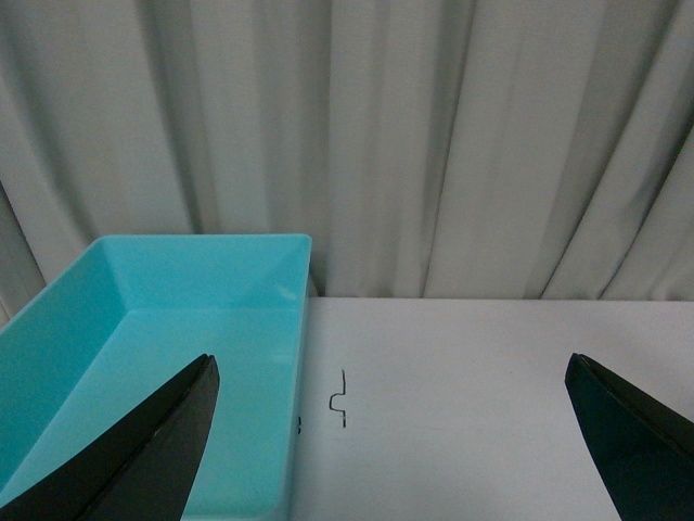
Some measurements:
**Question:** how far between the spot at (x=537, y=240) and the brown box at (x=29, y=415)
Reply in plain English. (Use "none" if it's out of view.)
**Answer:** none

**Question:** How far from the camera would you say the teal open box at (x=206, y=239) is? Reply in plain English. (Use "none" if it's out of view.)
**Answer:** Roughly 0.483 meters.

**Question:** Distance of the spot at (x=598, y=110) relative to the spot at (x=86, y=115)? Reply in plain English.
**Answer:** They're about 0.521 meters apart.

